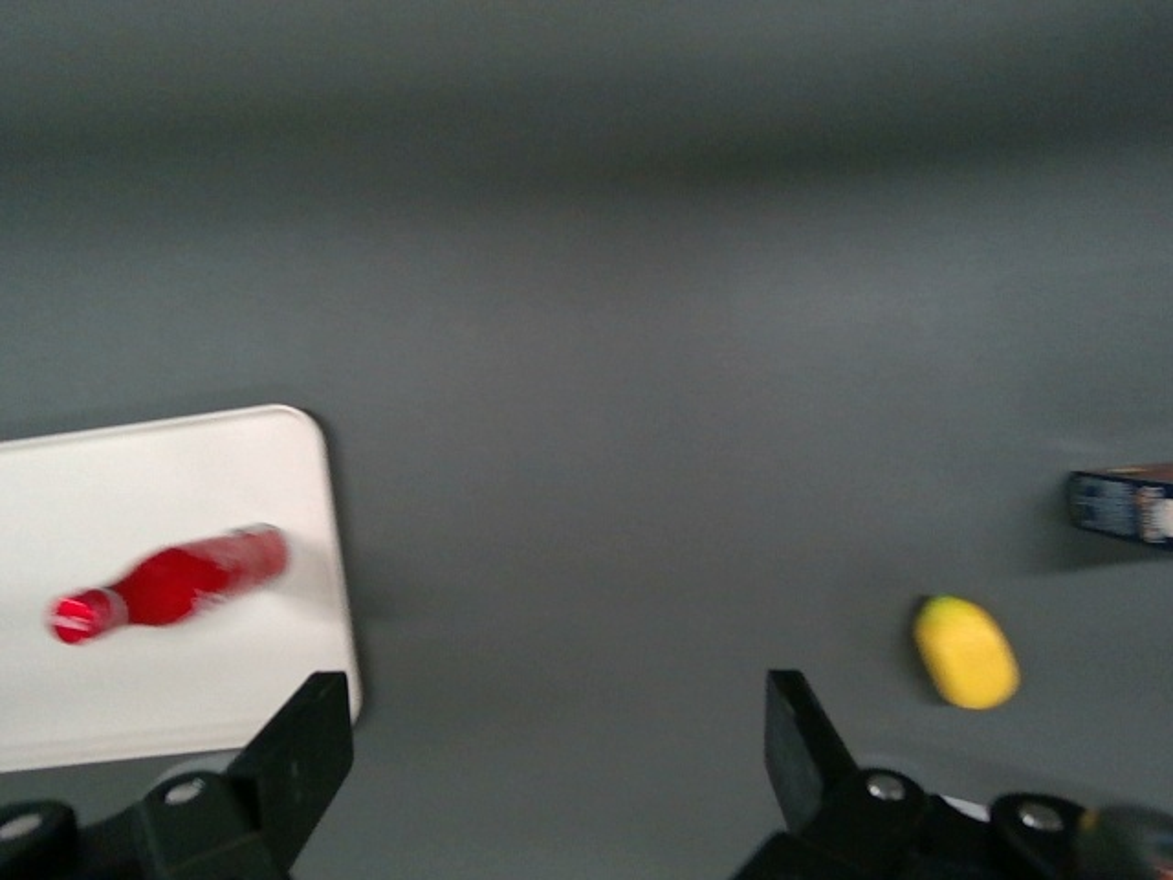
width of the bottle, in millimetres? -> 43 mm.
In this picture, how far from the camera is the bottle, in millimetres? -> 419 mm.
